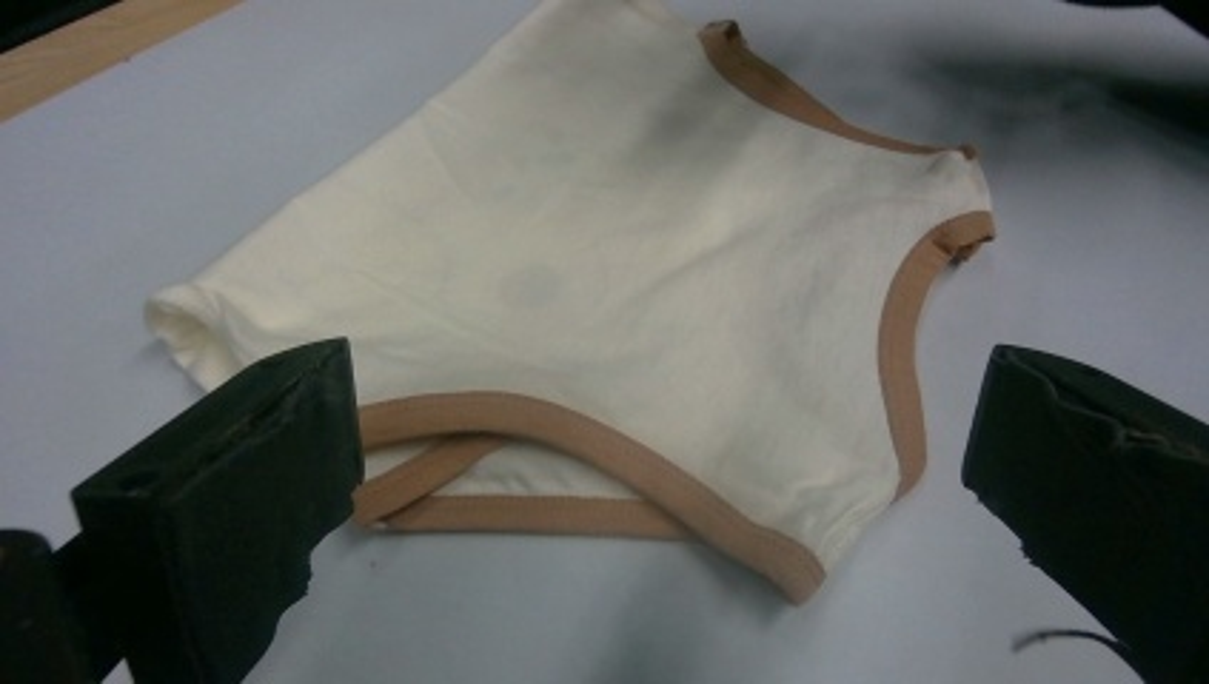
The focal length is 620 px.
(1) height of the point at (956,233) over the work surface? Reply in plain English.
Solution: Relative to the work surface, the height of the point at (956,233) is 1.5 centimeters.
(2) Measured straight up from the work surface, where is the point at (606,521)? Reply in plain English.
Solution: The point at (606,521) is 0.0 centimeters above the work surface.
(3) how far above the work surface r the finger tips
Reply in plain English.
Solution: The fingertips are 7.6 centimeters off the work surface.
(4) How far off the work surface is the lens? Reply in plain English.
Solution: The camera is 16.7 centimeters above the work surface.
